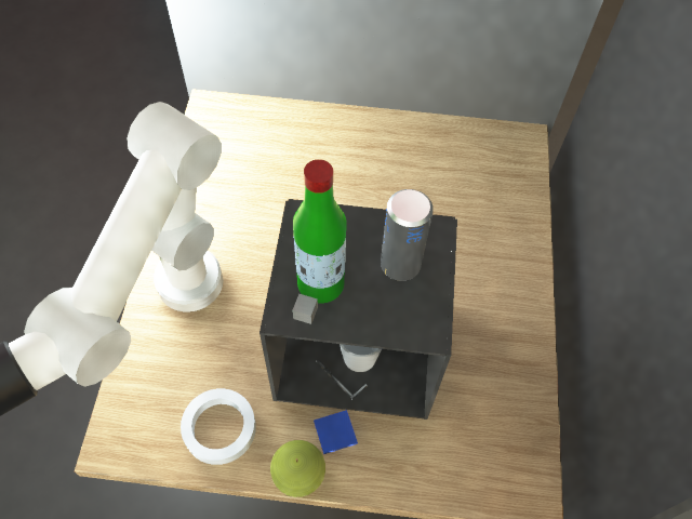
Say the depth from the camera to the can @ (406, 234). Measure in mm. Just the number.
815
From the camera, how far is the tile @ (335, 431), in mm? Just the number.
1054
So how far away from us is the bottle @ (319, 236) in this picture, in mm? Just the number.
770
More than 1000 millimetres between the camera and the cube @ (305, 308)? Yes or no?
no
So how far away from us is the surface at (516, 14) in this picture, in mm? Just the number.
1169
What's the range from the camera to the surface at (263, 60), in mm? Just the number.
1321
